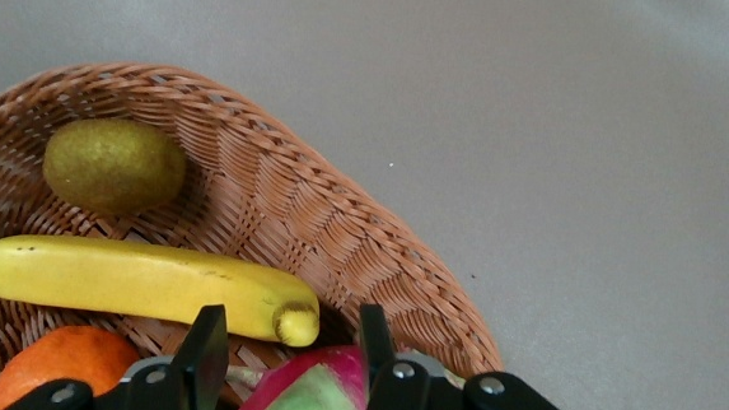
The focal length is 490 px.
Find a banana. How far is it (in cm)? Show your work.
Pixel: (99, 274)
Edge pixels: (136, 315), (147, 245)
Apparent size = √((147 - 136)² + (315 - 245)²) = 71 px
Physical size ≈ 3.6 cm
Distance = focal length · physical size / apparent size = 490 · 3.6 / 71 = 24.8 cm
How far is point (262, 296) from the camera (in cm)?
24.1
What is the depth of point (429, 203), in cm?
30.5
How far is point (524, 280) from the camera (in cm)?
29.7
